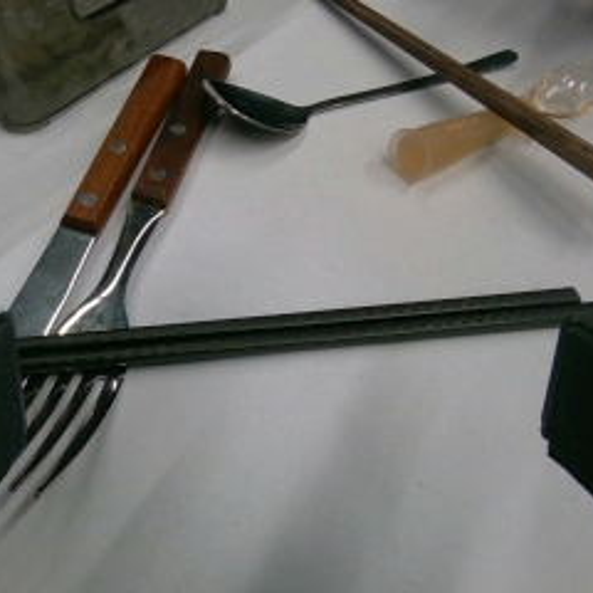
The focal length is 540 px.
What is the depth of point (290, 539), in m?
0.132
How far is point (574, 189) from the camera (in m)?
0.223
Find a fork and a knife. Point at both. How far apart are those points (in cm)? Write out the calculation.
Fork: pixel (97, 315), depth ≈ 16.1 cm
Knife: pixel (35, 307), depth ≈ 15.8 cm
Difference across the image ≈ 1.8 cm
Depth difference = 16.1 - 15.8 = 0.3 cm
Distance = √(difference across the image² + depth difference²) = √(1.8² + 0.3²) = 1.8 cm
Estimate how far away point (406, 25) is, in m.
0.295
